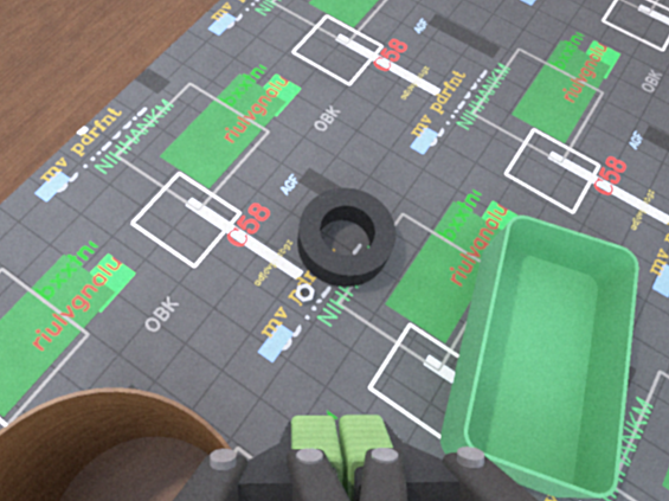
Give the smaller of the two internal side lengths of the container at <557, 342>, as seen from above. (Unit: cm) 7 centimetres
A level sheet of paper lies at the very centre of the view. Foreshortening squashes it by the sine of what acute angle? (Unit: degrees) 65°
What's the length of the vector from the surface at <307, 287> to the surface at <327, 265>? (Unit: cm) 2 centimetres
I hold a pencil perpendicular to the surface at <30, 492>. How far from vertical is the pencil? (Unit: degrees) 84°
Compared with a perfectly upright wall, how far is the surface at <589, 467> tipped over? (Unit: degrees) 0°
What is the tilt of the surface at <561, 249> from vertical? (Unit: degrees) 0°
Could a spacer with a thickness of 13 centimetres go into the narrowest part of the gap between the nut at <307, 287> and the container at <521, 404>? Nope
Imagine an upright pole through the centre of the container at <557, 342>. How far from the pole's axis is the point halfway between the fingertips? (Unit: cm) 14 centimetres
